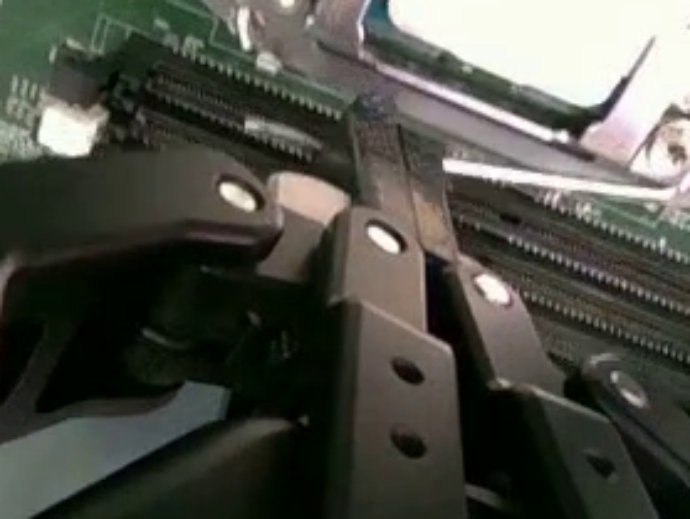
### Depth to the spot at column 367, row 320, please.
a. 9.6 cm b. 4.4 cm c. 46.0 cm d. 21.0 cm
a

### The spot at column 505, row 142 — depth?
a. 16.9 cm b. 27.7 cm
a

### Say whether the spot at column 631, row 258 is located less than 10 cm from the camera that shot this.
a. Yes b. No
b

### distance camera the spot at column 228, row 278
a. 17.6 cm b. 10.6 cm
b

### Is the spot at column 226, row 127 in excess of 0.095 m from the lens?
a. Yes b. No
a

